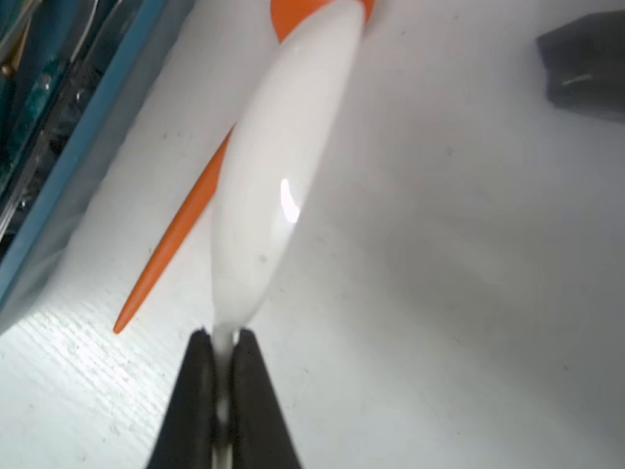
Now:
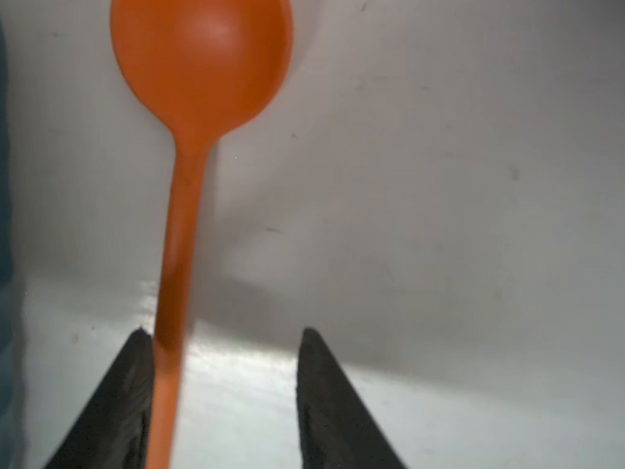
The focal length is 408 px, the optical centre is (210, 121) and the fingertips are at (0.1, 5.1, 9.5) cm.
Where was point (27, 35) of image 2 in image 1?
out of view
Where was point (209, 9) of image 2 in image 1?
out of view
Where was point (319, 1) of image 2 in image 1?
[382, 20]
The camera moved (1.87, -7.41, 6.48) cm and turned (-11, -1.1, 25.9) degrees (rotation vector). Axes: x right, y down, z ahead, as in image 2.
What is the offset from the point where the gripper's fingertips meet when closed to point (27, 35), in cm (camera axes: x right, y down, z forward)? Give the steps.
Match in image 1: out of view, so can't triangulate
Estimated depth ≈ 10.1 cm
Right of the camera = (x − centre x) × depth ÷ focal length = (27 − 210) × 10.1 ÷ 408 = -4.5 cm
Down from the camera = (y − centre y) × depth ÷ focal length = (35 − 121) × 10.1 ÷ 408 = -2.1 cm
Offset = (right, down, depth) − fingertips = (-4.5, -2.1, 10.1) − (0.1, 5.1, 9.5) = (-4.6, -7.2, 0.6) cm
Would the fingertips close on that exact spot? no
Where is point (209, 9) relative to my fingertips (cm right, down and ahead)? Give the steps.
Match in image 1: out of view, so can't triangulate
Estimated depth ≈ 8.1 cm
Right of the camera = (x − centre x) × depth ÷ focal length = (209 − 210) × 8.1 ÷ 408 = 0.0 cm
Down from the camera = (y − centre y) × depth ÷ focal length = (9 − 121) × 8.1 ÷ 408 = -2.2 cm
Offset = (right, down, depth) − fingertips = (0.0, -2.2, 8.1) − (0.1, 5.1, 9.5) = (-0.1, -7.3, -1.4) cm
Would the fingertips close on that exact spot? no
